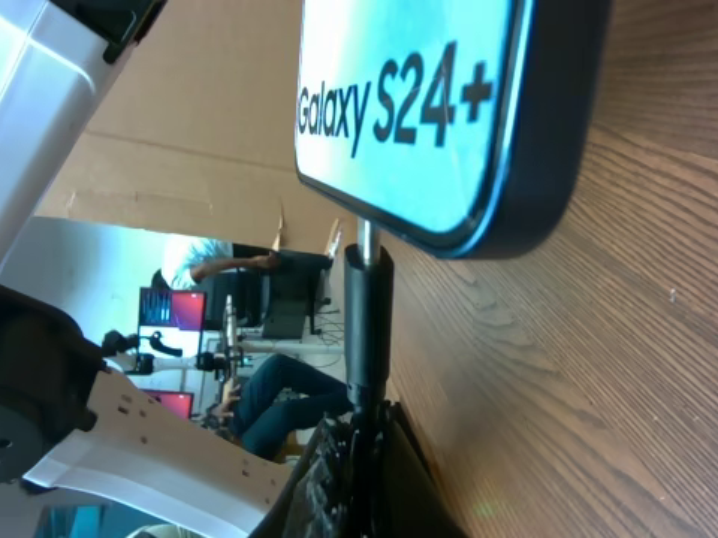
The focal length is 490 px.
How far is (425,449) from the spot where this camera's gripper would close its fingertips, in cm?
45.1

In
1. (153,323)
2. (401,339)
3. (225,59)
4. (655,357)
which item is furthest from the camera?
(153,323)

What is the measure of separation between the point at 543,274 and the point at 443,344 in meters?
0.162

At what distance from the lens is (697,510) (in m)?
0.240

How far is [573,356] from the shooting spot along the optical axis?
33.0cm

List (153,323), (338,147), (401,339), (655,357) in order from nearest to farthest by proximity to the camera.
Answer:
(338,147) < (655,357) < (401,339) < (153,323)

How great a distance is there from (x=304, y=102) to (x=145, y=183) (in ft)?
2.445

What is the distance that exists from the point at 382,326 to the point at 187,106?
2.449 ft

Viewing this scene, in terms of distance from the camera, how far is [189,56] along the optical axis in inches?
28.11

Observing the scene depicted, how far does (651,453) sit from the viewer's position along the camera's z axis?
268mm

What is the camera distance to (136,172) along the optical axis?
2.462 ft

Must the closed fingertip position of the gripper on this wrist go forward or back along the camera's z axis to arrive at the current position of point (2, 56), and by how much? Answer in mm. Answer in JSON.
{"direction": "forward", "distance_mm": 99}

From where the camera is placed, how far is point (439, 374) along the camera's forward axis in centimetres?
50.2

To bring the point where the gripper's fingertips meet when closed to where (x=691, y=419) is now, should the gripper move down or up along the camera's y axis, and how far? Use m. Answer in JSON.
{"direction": "down", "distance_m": 0.044}

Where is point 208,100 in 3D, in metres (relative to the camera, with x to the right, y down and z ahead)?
(-0.229, -0.257, 0.744)

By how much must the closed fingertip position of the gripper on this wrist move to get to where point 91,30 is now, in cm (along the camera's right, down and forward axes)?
(-10.8, -12.9, 9.8)

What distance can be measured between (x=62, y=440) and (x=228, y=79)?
0.604 meters

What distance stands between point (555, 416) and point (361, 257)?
30.8cm

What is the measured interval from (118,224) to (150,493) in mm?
549

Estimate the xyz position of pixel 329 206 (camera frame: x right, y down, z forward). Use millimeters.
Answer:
(-53, -113, 887)

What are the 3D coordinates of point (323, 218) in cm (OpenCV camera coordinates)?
(-6.4, -9.1, 89.1)

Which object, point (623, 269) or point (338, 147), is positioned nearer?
point (338, 147)

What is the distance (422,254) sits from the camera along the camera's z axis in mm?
571

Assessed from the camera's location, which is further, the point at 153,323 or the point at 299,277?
the point at 299,277

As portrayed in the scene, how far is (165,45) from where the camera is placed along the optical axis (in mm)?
701

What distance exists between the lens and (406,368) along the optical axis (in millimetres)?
577

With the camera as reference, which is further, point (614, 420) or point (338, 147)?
point (614, 420)
